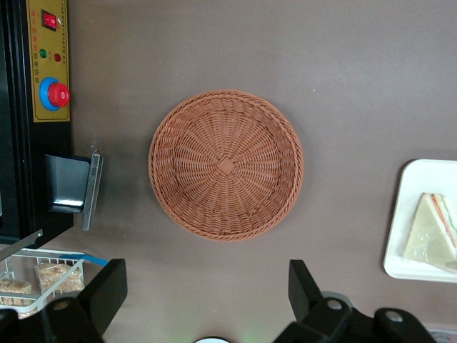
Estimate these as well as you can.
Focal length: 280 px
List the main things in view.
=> Woven mat, black machine, wire basket, wrapped food, white tray, gripper fingers
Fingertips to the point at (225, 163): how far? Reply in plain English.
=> Straight-line range from the fingertips to the point at (225, 163): 404 mm.
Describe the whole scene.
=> A grey surface is seen from above, with a round woven wicker mat near the middle. On the left is a black machine with a yellow control panel, above a white wire basket holding wrapped food, and on the right a wrapped sandwich wedge sits on a white tray. Two black gripper fingers reach in from the bottom edge.
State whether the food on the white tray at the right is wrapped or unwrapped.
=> It is wrapped in clear plastic.
